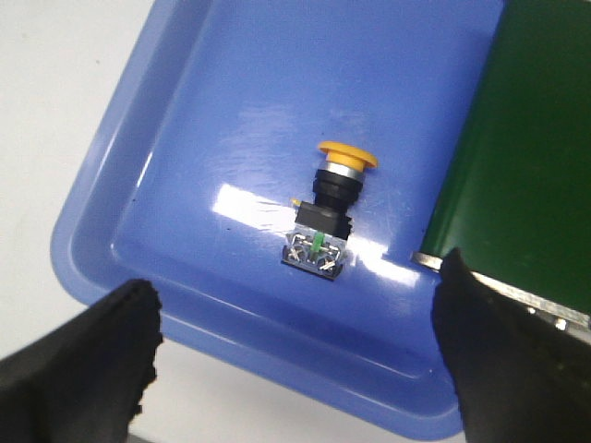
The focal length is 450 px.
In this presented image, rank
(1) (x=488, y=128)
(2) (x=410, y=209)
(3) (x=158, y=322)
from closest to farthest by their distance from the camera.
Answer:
(3) (x=158, y=322), (1) (x=488, y=128), (2) (x=410, y=209)

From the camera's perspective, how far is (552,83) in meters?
0.225

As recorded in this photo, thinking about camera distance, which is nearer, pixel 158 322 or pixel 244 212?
pixel 158 322

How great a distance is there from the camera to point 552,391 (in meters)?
0.068

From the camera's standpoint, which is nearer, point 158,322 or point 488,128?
point 158,322

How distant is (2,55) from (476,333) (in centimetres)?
35.3

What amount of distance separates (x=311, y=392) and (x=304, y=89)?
0.186 metres

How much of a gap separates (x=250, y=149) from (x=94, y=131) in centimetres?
10.5

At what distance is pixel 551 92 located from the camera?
0.224 metres

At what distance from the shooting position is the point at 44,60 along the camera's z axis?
1.029ft

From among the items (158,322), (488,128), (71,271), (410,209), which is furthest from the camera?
(410,209)

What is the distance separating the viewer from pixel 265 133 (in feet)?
0.978

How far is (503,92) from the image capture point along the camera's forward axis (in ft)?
0.744

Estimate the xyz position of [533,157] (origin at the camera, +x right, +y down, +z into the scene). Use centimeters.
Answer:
(11.4, -2.1, 22.1)

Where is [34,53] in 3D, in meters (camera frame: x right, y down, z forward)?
(-0.180, -0.101, 0.315)

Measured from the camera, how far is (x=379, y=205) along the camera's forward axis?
28.8 centimetres

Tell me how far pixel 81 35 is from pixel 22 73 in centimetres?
4.8

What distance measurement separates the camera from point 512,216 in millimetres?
217

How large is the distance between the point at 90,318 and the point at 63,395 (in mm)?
16

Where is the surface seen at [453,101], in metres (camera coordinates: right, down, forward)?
(0.101, -0.064, 0.291)

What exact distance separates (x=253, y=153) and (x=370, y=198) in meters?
0.082

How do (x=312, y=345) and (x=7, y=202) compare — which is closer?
(x=312, y=345)

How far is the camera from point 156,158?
0.299 meters
